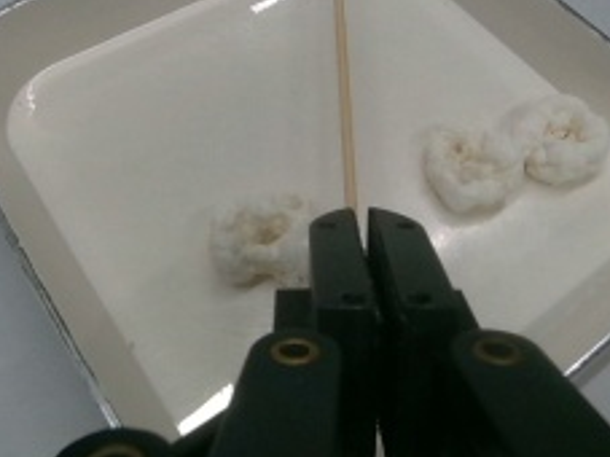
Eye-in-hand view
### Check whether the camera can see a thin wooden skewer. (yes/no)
Yes.

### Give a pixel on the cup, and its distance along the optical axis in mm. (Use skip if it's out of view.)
skip

